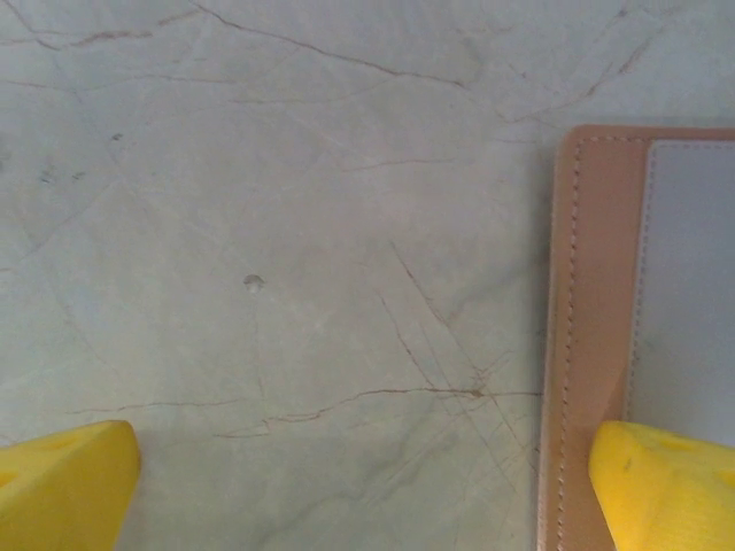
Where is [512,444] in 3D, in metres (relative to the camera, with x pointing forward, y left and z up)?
(0.099, -0.034, -0.037)

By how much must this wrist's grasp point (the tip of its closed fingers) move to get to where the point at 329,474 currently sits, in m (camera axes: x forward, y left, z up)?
(0.006, 0.008, -0.009)

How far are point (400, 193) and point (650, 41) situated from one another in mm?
64

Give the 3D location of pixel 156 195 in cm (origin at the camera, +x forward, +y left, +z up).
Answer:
(9.8, 4.5, 1.8)

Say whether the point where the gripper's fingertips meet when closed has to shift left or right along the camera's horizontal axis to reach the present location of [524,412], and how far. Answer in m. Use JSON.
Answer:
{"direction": "right", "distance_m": 0.035}

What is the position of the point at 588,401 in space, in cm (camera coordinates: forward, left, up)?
(9.6, -4.9, -2.7)

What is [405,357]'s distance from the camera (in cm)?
9.9

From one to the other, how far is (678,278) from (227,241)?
0.097 metres

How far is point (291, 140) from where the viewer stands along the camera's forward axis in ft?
0.321

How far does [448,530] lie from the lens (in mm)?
100

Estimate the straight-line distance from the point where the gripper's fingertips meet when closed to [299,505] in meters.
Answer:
0.022

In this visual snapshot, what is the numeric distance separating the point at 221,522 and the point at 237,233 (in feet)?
0.211

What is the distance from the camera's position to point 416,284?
0.099 meters

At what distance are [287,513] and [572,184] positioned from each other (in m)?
0.094

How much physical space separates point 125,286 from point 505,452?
0.091m

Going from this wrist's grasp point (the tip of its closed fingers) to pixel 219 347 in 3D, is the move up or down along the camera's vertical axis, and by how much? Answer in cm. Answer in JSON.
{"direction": "up", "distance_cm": 2.0}

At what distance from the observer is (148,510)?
0.099 meters

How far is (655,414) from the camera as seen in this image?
97mm

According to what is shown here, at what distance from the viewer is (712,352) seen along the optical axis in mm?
96

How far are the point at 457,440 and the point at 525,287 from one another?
0.037 m

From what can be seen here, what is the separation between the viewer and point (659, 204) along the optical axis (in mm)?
93

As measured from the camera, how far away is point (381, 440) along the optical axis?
0.099 m
